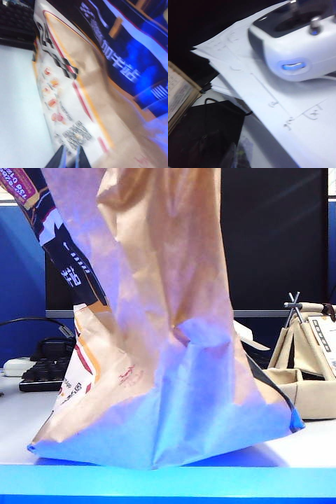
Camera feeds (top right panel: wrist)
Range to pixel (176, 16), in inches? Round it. roughly 15 in
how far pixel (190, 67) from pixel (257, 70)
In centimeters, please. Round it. roughly 33 cm
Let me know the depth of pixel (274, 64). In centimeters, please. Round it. roughly 14 cm
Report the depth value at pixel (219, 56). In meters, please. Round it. roughly 0.28 m
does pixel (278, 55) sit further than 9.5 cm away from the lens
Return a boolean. true
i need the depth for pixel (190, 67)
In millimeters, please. roughly 473 mm
